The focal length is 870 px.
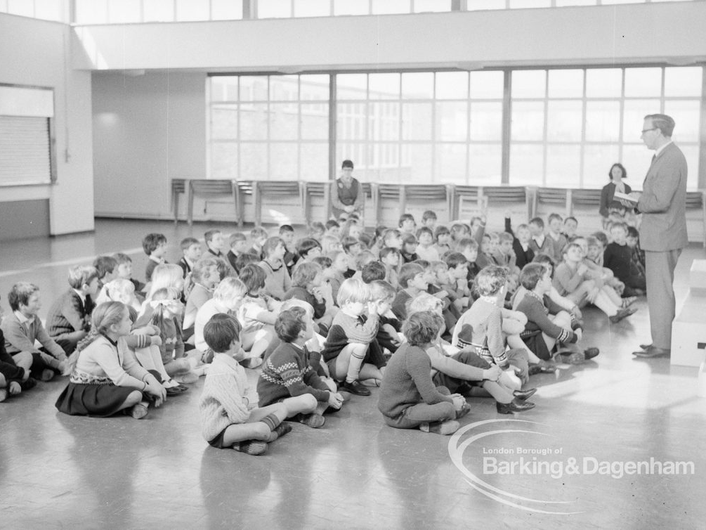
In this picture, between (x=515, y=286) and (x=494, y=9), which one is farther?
(x=494, y=9)

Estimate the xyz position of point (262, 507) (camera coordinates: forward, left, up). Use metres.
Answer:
(3.50, 0.37, -0.98)

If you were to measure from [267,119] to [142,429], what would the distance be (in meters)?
12.6

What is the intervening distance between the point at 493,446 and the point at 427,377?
1.53 feet

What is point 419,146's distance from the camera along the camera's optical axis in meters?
15.9

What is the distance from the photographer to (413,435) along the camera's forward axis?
4423 millimetres

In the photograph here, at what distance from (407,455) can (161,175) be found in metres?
13.7

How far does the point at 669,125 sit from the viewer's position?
6249 mm

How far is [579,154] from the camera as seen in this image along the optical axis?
14886 mm

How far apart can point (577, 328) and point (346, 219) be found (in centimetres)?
452

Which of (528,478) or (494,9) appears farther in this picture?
(494,9)

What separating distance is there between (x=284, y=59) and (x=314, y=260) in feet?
25.7

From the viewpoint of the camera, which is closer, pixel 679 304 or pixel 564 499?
pixel 564 499

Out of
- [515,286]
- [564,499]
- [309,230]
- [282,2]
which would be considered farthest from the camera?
[282,2]

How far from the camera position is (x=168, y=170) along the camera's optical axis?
16.9m

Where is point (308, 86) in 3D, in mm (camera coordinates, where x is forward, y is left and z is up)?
(16326, 835, 3374)

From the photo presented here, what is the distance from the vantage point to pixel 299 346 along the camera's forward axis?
4679mm

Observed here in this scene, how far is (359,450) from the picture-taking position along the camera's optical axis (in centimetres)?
422

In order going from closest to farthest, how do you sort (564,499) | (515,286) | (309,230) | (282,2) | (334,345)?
(564,499), (334,345), (515,286), (309,230), (282,2)

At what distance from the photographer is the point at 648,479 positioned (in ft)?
12.6

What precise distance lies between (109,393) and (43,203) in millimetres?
10131

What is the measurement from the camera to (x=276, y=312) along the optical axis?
5.89 meters

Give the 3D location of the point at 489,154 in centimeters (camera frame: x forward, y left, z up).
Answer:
(1551, -245, 198)
